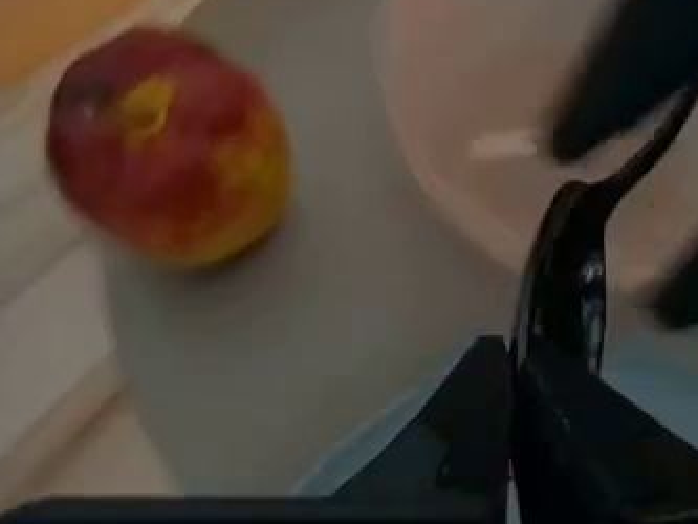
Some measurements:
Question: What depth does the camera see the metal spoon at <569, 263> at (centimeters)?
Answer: 11.8 cm

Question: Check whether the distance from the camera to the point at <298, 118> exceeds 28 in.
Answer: No

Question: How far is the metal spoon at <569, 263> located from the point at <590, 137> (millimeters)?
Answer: 23 mm

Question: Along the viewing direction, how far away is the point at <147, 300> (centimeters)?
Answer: 27.3 cm

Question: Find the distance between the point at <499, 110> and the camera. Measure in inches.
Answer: 11.9 in

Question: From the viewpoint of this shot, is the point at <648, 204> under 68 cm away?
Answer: Yes

